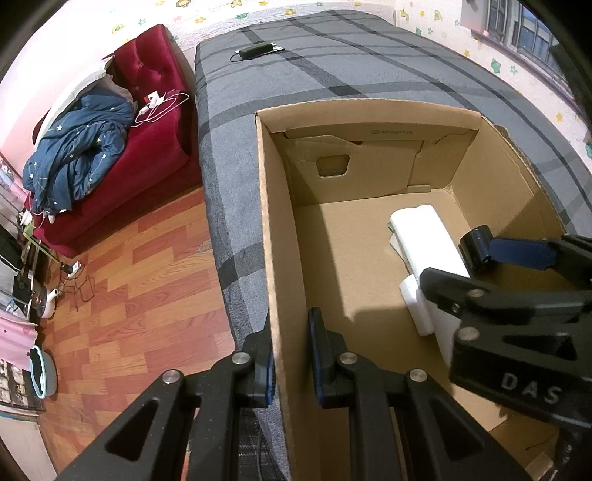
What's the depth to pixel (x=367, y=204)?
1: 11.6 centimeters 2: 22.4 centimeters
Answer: 2
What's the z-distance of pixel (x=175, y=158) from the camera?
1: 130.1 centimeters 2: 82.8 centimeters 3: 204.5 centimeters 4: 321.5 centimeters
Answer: 2
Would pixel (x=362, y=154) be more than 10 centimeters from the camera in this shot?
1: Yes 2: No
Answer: 1
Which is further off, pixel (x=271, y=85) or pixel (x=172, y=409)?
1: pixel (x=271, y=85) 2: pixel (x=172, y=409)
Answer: 1
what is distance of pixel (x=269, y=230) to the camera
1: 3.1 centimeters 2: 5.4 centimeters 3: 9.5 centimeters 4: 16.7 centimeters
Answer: 3
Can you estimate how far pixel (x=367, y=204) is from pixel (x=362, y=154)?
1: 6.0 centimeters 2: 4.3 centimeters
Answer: 1
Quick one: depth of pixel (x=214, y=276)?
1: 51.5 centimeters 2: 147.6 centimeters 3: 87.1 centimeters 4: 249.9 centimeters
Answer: 3
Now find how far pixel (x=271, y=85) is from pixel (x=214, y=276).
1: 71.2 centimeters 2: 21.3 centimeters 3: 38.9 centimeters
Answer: 1
